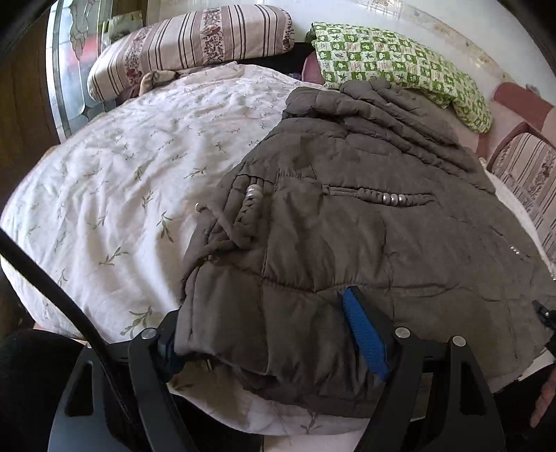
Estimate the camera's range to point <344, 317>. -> 99 mm
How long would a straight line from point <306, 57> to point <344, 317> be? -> 839 mm
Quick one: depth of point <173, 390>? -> 74 mm
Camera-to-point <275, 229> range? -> 125 mm
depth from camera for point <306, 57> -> 583 mm
